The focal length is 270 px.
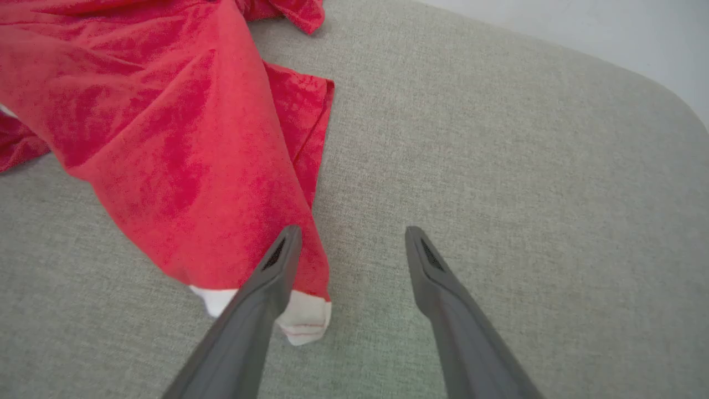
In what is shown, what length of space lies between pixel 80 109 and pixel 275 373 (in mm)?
152

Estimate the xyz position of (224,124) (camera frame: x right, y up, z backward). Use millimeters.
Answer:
(-59, 34, -125)

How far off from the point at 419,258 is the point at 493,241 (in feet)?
0.274

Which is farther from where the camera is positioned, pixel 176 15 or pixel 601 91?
pixel 601 91

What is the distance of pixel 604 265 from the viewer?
0.158 m

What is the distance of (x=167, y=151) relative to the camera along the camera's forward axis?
0.129 metres

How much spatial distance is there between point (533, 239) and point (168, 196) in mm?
194

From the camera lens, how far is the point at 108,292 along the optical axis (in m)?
0.116

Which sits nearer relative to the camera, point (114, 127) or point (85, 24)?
point (114, 127)

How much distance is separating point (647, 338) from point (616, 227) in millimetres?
67

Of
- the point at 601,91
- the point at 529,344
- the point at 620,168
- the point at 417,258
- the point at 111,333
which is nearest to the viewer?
the point at 417,258

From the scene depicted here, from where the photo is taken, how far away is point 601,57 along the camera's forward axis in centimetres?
35.9

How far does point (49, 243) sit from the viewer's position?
0.120 m

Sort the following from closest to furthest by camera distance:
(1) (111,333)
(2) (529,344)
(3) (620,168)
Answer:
(1) (111,333) → (2) (529,344) → (3) (620,168)

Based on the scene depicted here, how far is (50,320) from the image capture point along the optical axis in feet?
0.359

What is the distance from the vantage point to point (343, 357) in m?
0.119

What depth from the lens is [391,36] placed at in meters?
0.220

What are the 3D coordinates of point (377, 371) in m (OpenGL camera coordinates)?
(0.011, -0.076, -0.119)

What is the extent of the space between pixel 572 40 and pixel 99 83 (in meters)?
0.500

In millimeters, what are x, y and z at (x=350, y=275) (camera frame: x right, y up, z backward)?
(-1, -37, -133)

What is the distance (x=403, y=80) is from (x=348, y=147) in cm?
7.5

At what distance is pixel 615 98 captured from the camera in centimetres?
23.8
